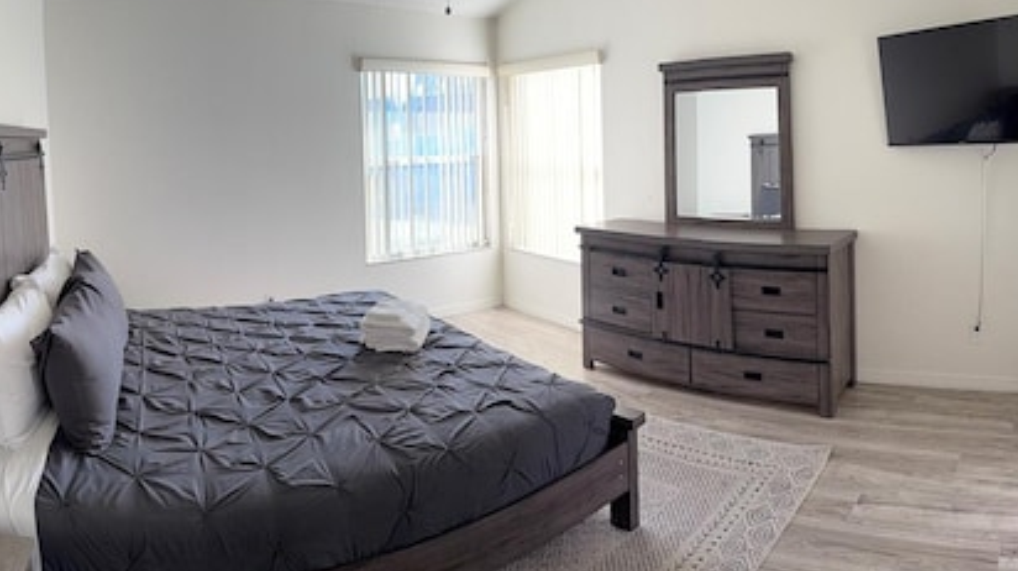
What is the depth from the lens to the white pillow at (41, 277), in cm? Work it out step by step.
Opposite edges: (69, 252), (51, 306)
True size across the line of sight ~ 22.7 cm
Apparent size = sqrt((69 - 51)**2 + (306 - 252)**2) = 57 px
Focal length ~ 850 px
Depth = focal length * true size / apparent size = 850 * 22.7 / 57 = 338.5 cm
